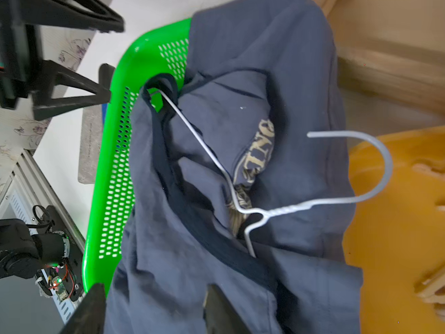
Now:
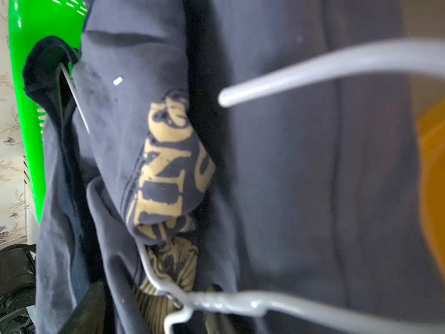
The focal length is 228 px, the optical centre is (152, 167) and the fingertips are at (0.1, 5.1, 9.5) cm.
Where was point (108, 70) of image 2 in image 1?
[232, 102]
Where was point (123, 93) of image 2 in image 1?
[244, 113]
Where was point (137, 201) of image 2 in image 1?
[247, 156]
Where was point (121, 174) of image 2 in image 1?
[238, 144]
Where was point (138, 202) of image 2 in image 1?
[247, 157]
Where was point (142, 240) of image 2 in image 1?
[237, 179]
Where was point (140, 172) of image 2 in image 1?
[251, 144]
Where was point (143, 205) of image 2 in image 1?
[249, 158]
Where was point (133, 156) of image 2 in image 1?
[248, 137]
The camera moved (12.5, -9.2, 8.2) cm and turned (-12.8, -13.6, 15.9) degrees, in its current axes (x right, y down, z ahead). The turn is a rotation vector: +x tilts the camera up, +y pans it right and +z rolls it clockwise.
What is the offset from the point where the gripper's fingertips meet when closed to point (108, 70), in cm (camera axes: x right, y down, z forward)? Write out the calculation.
In image 1: (232, 102)
Lens distortion: small
Corrected for the turn = (232, 102) rotated by (12.8, 13.6, -15.9) degrees = (278, -4)
Shift in x = 278 - 108 = 170 px
Pixels from centre = 278 - 152 = 126 px
Depth = (focal length * move right - pixels from centre * move ahead) / shift = (228 * 12.5 - 126 * 8.2) / 170 = (2850 - 1033.2) / 170 = 1816.8 / 170 = 10.7 cm
Right of the camera: about -2.0 cm
Down from the camera: about -4.3 cm
Offset = (right, down, depth) - fingertips = (-2.0, -4.3, 10.7) - (0.1, 5.1, 9.5) = (-2.1, -9.4, 1.2) cm
Would closing now pinch that exact spot? no
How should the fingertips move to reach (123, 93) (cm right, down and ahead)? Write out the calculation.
In image 1: (244, 113)
Lens distortion: small
Corrected for the turn = (244, 113) rotated by (12.8, 13.6, -15.9) degrees = (297, 5)
Shift in x = 297 - 123 = 174 px
Pixels from centre = 297 - 152 = 145 px
Depth = (focal length * move right - pixels from centre * move ahead) / shift = (228 * 12.5 - 145 * 8.2) / 174 = (2850 - 1189) / 174 = 1661 / 174 = 9.5 cm
Right of the camera: about -1.2 cm
Down from the camera: about -2.9 cm
Offset = (right, down, depth) - fingertips = (-1.2, -2.9, 9.5) - (0.1, 5.1, 9.5) = (-1.3, -8.0, 0.0) cm
Would closing now pinch that exact spot? no
